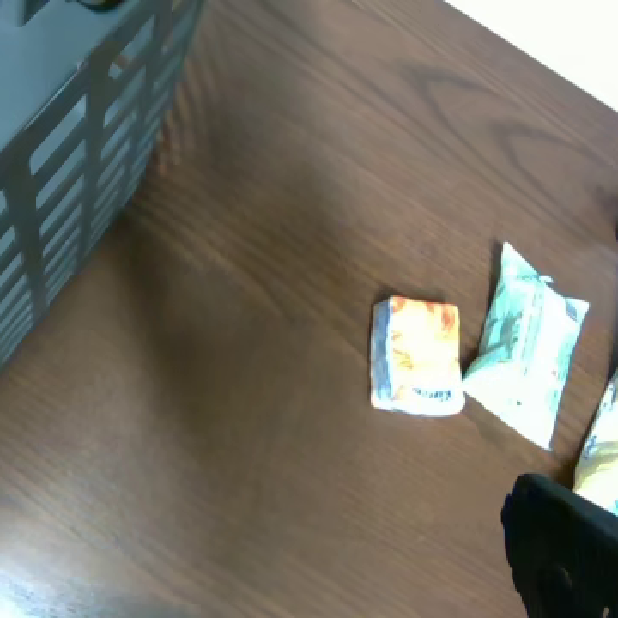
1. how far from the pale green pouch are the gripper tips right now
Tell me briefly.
It's 32.7 cm.
